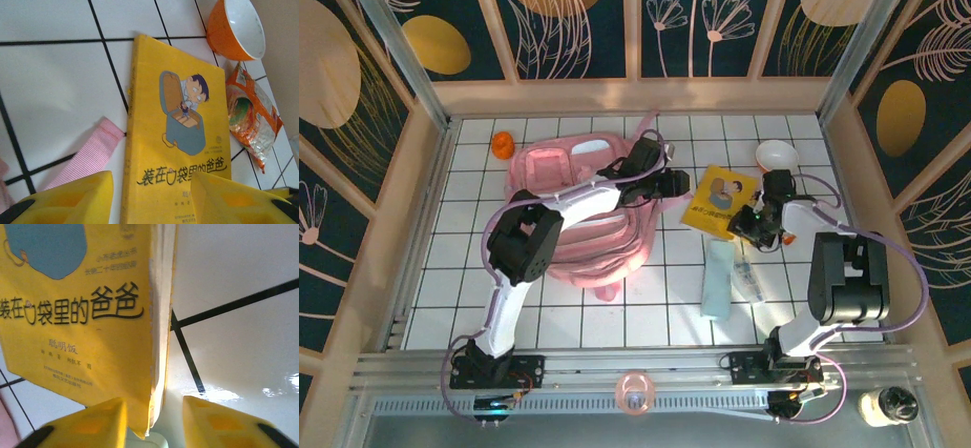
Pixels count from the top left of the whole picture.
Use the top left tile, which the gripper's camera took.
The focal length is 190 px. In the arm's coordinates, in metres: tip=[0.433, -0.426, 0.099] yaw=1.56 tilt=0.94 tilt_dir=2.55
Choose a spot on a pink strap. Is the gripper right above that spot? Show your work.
Pink strap: at (88, 156)
Going straight down, the gripper lands at: (91, 174)
Error right in the image ≈ -0.003 m
Error up in the image ≈ 0.015 m
Image right, in the arm's axes = (cos(yaw), sin(yaw)) = (cos(1.56), sin(1.56)) = (0.011, 1.000)
Image up, in the arm's axes = (-sin(yaw), cos(yaw)) = (-1.000, 0.011)
Move = error right * image right + error up * image up = -0.003 * (0.011, 1.000) + 0.015 * (-1.000, 0.011) = (-0.015, -0.003) m
Target = tip + move = (0.433, -0.426) + (-0.015, -0.003) = (0.418, -0.429) m
Length of the move = sqrt((-0.015)^2 + (-0.003)^2) = 0.015 m
Lined up (within 0.02 m)? 0.015 < 0.02, so yes
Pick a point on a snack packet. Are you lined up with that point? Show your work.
Snack packet: at (252, 116)
Going straight down, the gripper lands at: (91, 174)
Error right in the image ≈ 0.232 m
Error up in the image ≈ 0.081 m
Image right, in the arm's axes = (cos(yaw), sin(yaw)) = (cos(1.56), sin(1.56)) = (0.011, 1.000)
Image up, in the arm's axes = (-sin(yaw), cos(yaw)) = (-1.000, 0.011)
Move = error right * image right + error up * image up = 0.232 * (0.011, 1.000) + 0.081 * (-1.000, 0.011) = (-0.078, 0.233) m
Target = tip + move = (0.433, -0.426) + (-0.078, 0.233) = (0.355, -0.193) m
Length of the move = sqrt((-0.078)^2 + 0.233^2) = 0.246 m
Lined up (within 0.02 m)? 0.246 >= 0.02, so no
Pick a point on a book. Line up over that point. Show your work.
Book: at (180, 140)
Going straight down, the gripper lands at: (91, 174)
Error right in the image ≈ 0.092 m
Error up in the image ≈ 0.035 m
Image right, in the arm's axes = (cos(yaw), sin(yaw)) = (cos(1.56), sin(1.56)) = (0.011, 1.000)
Image up, in the arm's axes = (-sin(yaw), cos(yaw)) = (-1.000, 0.011)
Move = error right * image right + error up * image up = 0.092 * (0.011, 1.000) + 0.035 * (-1.000, 0.011) = (-0.034, 0.092) m
Target = tip + move = (0.433, -0.426) + (-0.034, 0.092) = (0.399, -0.334) m
Length of the move = sqrt((-0.034)^2 + 0.092^2) = 0.098 m
Lined up before moving (within 0.02 m)? 0.098 >= 0.02, so no
